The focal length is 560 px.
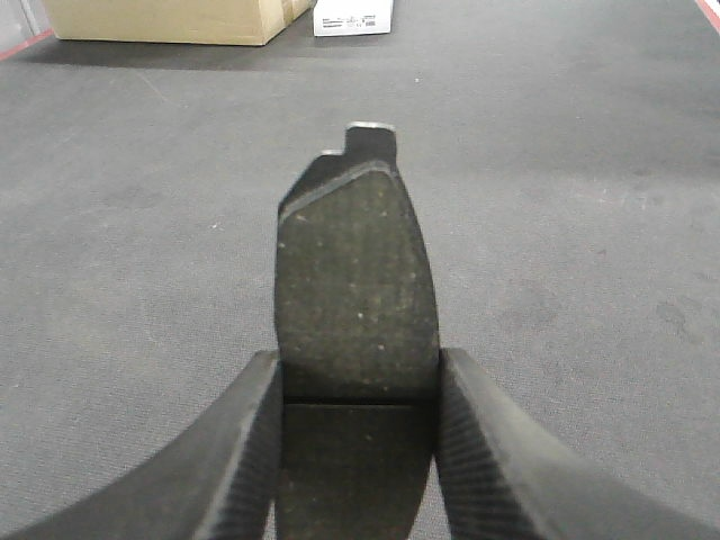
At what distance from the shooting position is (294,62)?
933 millimetres

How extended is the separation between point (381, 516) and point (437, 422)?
0.027 meters

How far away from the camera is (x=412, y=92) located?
2.631ft

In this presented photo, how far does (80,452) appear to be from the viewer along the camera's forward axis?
37.9 centimetres

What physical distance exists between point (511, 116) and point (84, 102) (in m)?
0.636

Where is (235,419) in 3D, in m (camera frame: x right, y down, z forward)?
(-0.020, 0.027, 0.092)

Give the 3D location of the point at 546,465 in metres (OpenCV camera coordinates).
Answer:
(0.026, 0.029, 0.077)

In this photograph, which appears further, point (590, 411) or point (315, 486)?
point (590, 411)

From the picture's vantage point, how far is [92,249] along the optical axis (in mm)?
559

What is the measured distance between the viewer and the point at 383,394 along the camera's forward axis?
12.0 cm

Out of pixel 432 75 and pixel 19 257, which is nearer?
pixel 19 257

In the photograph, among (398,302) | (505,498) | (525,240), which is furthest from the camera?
(525,240)

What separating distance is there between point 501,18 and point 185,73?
22.70 inches

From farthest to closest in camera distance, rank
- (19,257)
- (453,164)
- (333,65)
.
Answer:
(333,65), (453,164), (19,257)

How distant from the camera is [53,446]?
384 millimetres

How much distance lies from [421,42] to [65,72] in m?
0.622

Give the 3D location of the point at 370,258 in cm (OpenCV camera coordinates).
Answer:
(0.2, 0.1, 11.8)

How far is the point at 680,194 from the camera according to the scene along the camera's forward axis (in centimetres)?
55.9

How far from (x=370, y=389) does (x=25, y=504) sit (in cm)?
34.2

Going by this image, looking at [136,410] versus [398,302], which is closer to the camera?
[398,302]

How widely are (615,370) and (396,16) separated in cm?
88.8

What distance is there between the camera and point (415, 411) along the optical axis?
12.0cm

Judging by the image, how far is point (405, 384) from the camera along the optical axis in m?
0.119
